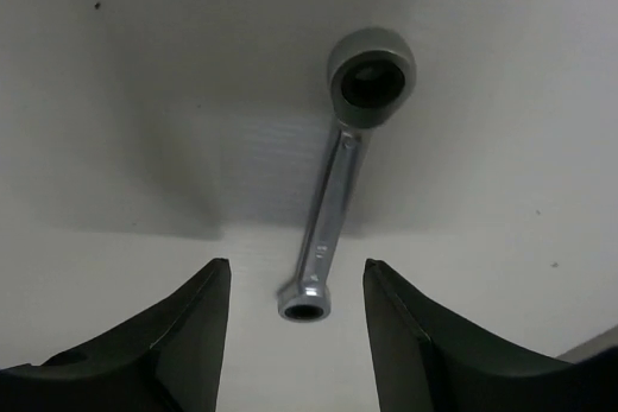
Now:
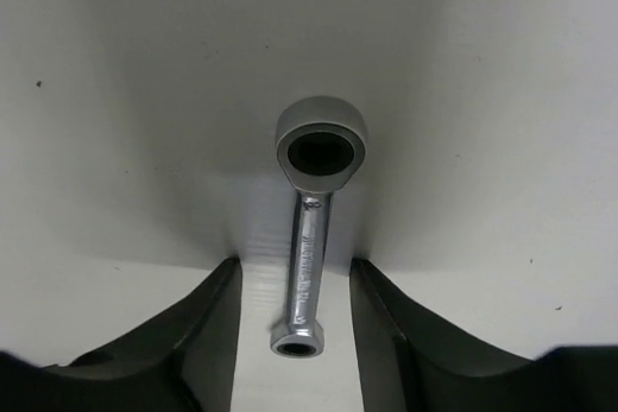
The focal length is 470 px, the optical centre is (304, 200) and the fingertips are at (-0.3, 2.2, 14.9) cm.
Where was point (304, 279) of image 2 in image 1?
[325, 230]
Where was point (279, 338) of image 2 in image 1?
[288, 301]
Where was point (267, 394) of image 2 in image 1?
[260, 376]
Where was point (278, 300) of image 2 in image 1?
[291, 259]
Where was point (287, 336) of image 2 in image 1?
[296, 297]
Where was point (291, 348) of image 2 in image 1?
[299, 311]
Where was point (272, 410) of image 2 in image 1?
[262, 393]
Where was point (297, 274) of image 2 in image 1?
[318, 225]
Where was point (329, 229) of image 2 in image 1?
[356, 174]
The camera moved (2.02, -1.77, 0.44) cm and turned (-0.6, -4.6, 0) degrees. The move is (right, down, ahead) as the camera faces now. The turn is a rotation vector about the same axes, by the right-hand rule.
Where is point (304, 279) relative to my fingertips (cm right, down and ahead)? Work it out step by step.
Match in image 1: (325, 230)
Lens distortion: small
With the camera's turn undone = (325, 230) rotated by (0.6, 4.6, 0) degrees = (363, 225)
Parallax in x = 363 - 304 = 59 px
Pixels from centre = 363 - 304 = 59 px
Depth = (focal length * move right - pixels from centre * move ahead) / parallax = (470 * 2.02 - 59 * 0.44) / 59 = (949.4 - 25.96) / 59 = 923.44 / 59 = 15.7 cm
Right of the camera = (x - centre x) * depth / focal length = (304 - 304) * 15.7 / 470 = 0.0 cm
Down from the camera = (y - centre y) * depth / focal length = (279 - 200) * 15.7 / 470 = 2.6 cm
From the fingertips = (right, down, depth) - fingertips = (0.0, 2.6, 15.7) - (-0.3, 2.2, 14.9) = (0.3, 0.4, 0.8) cm
Between the fingers? yes
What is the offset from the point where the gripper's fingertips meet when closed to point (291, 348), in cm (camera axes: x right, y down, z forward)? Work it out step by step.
Match in image 1: (299, 311)
Lens distortion: small
With the camera's turn undone = (299, 311) rotated by (0.6, 4.6, 0) degrees = (337, 306)
Parallax in x = 337 - 291 = 46 px
Pixels from centre = 337 - 304 = 33 px
Depth = (focal length * move right - pixels from centre * move ahead) / parallax = (470 * 2.02 - 33 * 0.44) / 46 = (949.4 - 14.52) / 46 = 934.88 / 46 = 20.3 cm
Right of the camera = (x - centre x) * depth / focal length = (291 - 304) * 20.3 / 470 = -0.6 cm
Down from the camera = (y - centre y) * depth / focal length = (348 - 200) * 20.3 / 470 = 6.4 cm
From the fingertips = (right, down, depth) - fingertips = (-0.6, 6.4, 20.3) - (-0.3, 2.2, 14.9) = (-0.3, 4.2, 5.4) cm
Between the fingers? no
